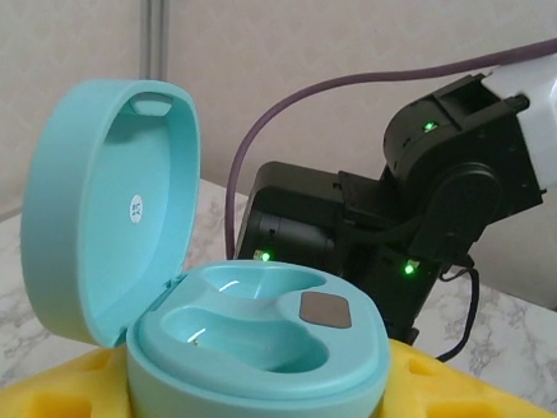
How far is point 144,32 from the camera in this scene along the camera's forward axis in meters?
0.823

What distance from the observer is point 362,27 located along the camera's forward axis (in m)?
0.698

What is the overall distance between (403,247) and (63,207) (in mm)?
228

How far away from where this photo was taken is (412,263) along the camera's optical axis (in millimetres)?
286

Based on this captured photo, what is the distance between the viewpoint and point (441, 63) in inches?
26.42

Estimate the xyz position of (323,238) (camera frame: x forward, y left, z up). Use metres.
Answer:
(0.287, -0.025, -0.017)

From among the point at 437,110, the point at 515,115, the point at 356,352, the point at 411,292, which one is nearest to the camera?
the point at 356,352

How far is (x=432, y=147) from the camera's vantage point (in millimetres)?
248

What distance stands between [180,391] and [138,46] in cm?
84.7

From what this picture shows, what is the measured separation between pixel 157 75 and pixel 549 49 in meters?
0.707

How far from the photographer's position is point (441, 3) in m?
0.644

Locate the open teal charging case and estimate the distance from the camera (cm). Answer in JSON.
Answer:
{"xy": [254, 390], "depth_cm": 6.4}

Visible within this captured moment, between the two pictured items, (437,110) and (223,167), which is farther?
(223,167)

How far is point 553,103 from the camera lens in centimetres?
24.1

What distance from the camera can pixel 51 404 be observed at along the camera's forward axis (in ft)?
0.229

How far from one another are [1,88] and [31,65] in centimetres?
5.3

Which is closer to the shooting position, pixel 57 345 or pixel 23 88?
pixel 57 345

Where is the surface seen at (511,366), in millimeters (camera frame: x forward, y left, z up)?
(555, -257, -174)
